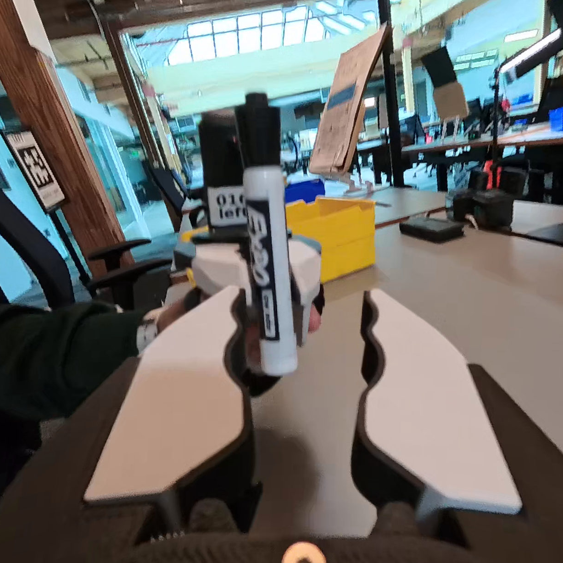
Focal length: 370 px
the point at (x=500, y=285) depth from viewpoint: 17.4 inches
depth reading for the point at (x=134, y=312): 14.2 inches
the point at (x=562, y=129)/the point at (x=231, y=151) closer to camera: the point at (x=231, y=151)
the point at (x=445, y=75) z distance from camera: 100.3 inches
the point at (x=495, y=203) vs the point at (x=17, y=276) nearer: the point at (x=495, y=203)
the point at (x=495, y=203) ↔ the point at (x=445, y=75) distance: 94.2 inches
